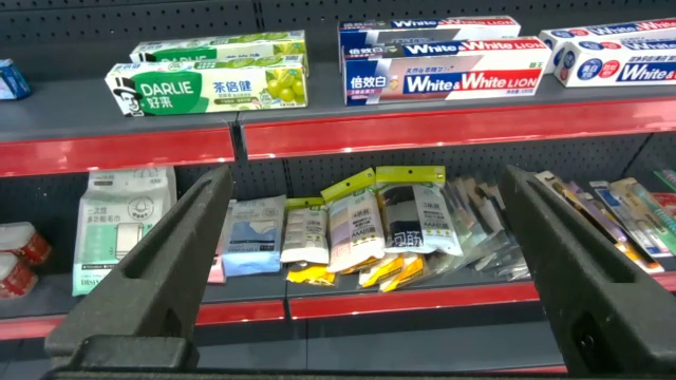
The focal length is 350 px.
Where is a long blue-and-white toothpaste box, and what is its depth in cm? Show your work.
Location: (599, 62)
Opposite edges: (614, 42), (615, 86)
Size in pixels = √((615 − 614)² + (86 − 42)²) = 44 px
True size ≈ 5.2 cm
Distance from the camera = focal length × true size / size in pixels = 350 × 5.2 / 44 = 41.4 cm
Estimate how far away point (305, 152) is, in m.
0.394
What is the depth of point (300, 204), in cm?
81.6
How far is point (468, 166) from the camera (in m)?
0.849
